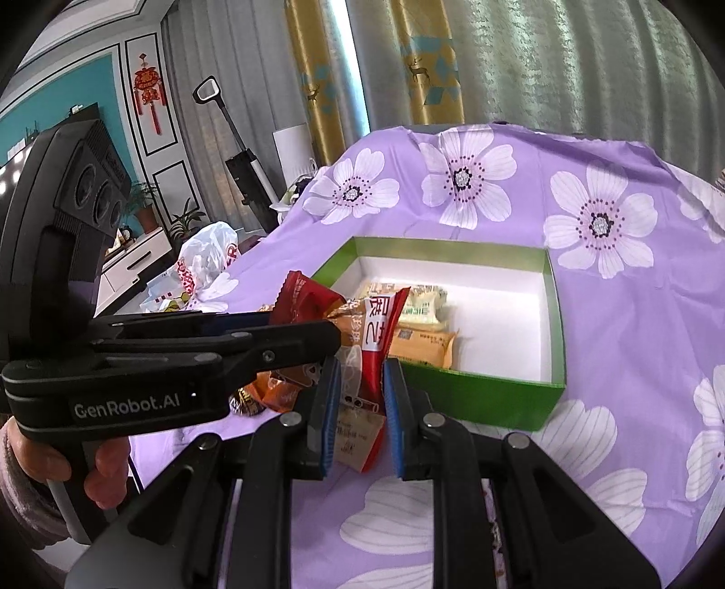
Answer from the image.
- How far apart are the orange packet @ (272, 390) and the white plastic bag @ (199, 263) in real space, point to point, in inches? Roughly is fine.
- 29 inches.
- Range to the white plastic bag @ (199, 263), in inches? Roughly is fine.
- 30 inches.
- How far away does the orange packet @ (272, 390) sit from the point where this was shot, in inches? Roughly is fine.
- 9 inches.
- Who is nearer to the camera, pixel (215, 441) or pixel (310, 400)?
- Pixel (215, 441).
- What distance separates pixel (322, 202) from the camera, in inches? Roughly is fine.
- 27 inches.
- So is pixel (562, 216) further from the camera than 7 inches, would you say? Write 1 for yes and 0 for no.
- 1
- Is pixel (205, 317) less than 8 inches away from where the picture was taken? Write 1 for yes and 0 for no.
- 1
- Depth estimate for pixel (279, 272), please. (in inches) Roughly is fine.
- 19 inches.
